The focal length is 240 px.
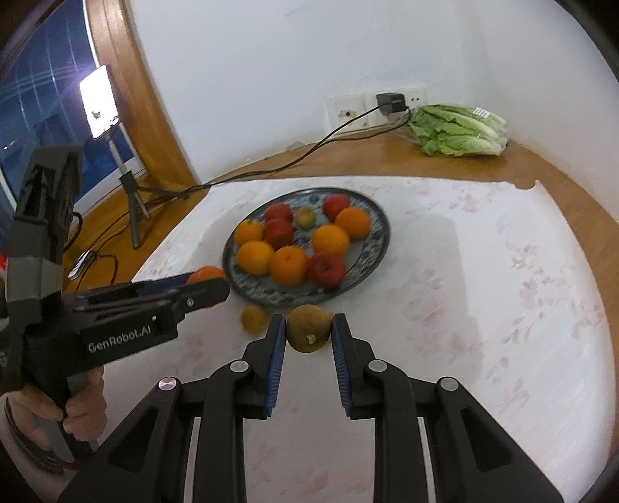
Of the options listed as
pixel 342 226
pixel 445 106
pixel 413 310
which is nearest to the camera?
pixel 413 310

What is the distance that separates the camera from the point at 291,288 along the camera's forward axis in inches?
8.19

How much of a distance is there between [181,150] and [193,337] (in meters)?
0.420

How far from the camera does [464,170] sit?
0.983 feet

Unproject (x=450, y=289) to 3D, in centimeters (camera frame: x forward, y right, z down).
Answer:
(17.5, 11.8, 2.5)

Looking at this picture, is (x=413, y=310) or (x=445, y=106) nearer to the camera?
(x=413, y=310)

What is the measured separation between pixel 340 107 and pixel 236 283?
1.462 feet

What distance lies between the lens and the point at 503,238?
0.190 metres

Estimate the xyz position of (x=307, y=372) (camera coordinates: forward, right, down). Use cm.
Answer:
(16.0, -0.2, 8.1)

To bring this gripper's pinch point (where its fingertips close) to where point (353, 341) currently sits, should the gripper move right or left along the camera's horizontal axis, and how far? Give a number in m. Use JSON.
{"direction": "right", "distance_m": 0.017}

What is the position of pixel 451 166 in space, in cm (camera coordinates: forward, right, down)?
(31.4, 22.8, -15.1)

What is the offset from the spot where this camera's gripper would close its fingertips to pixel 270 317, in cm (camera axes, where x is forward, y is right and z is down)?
(6.4, -3.4, 1.1)

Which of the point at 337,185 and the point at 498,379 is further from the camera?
the point at 337,185

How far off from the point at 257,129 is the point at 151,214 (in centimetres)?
31.5

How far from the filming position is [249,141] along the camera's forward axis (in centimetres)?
46.1

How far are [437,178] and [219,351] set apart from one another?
1.119ft

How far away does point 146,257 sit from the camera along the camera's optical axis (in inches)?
13.18

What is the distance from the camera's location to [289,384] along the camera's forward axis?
15.6 cm

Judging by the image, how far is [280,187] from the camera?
0.369m

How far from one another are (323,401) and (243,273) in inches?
5.68

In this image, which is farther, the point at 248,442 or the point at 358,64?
the point at 358,64

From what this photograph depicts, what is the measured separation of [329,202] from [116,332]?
222mm

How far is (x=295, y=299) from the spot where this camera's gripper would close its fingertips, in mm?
66

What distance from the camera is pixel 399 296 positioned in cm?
18.5

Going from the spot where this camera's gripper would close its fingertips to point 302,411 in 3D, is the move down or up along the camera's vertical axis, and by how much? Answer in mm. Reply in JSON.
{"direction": "down", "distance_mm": 67}

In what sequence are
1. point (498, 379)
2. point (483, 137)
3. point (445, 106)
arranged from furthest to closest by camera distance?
point (445, 106), point (483, 137), point (498, 379)

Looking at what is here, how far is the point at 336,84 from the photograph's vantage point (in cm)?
41.0
